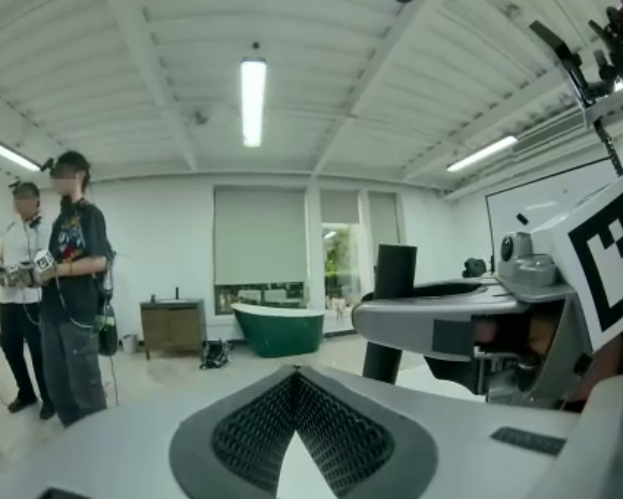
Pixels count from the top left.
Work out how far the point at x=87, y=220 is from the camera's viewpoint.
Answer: Approximately 92.8 centimeters.
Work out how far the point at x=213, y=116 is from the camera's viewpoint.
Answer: Approximately 186.9 centimeters.
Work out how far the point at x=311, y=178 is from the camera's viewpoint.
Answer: Approximately 393.8 centimeters.
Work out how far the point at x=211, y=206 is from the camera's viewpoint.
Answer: Approximately 343.3 centimeters.
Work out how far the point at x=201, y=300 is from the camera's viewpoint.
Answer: Approximately 287.9 centimeters.
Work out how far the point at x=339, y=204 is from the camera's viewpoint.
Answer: Approximately 410.7 centimeters.
